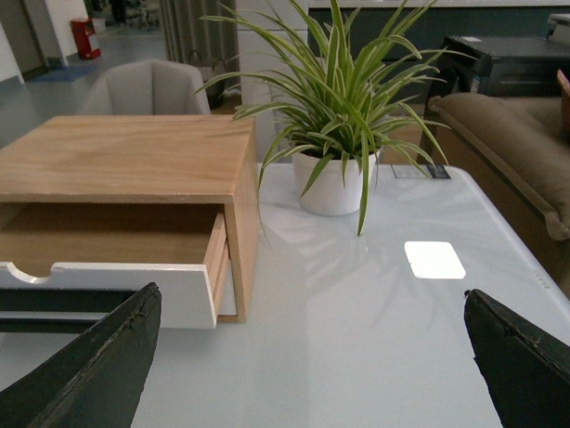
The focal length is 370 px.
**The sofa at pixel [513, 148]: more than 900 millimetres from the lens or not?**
Yep

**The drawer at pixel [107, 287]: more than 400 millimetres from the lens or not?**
Nope

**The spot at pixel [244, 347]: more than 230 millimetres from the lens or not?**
Yep

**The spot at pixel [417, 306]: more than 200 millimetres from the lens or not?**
Yep

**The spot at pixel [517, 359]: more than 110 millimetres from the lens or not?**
Nope

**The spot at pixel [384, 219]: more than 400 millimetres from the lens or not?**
Yep

